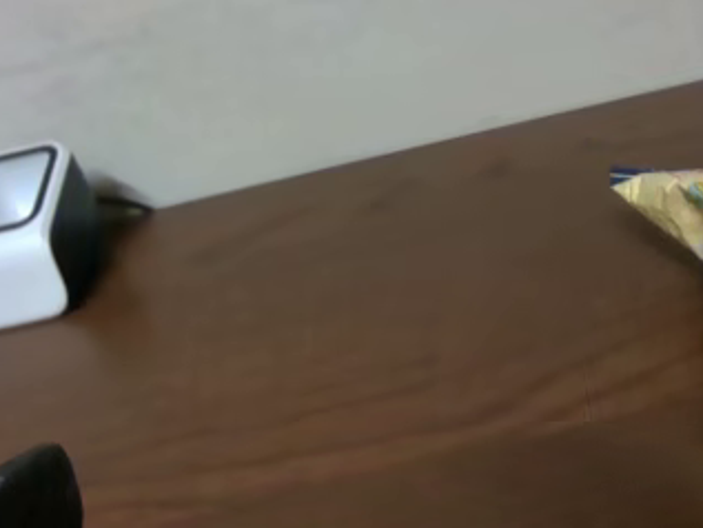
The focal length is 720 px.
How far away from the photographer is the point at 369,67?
0.56 m

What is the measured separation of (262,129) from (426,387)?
12.07 inches

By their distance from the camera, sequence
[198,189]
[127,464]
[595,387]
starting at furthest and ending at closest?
[198,189] → [127,464] → [595,387]

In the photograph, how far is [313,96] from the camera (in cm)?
57.2

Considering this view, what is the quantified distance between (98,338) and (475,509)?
28.2 centimetres

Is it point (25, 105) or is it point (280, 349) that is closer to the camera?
point (280, 349)

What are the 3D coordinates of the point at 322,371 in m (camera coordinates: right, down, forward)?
(-0.014, 0.056, 0.383)

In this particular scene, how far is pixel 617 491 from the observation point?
0.27 m

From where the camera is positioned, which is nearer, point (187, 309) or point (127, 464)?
point (127, 464)

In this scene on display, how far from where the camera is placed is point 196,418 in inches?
14.96

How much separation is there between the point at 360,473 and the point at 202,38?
36.3 centimetres

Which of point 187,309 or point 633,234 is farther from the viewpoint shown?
point 187,309

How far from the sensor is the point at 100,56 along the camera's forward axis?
55.3 centimetres

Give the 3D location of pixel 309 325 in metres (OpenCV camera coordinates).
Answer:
(-0.023, 0.035, 0.420)

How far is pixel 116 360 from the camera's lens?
443 millimetres

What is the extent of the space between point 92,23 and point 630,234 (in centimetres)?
40.7

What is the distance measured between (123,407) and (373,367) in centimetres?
13.8

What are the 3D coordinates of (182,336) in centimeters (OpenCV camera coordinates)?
(-9.9, 4.3, 44.6)

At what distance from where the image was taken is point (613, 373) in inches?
12.73

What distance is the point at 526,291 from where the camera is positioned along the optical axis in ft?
1.29

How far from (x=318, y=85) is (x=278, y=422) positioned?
301 mm

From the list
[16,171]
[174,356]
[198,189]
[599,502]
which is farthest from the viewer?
[198,189]

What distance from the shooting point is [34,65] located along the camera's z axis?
557 millimetres
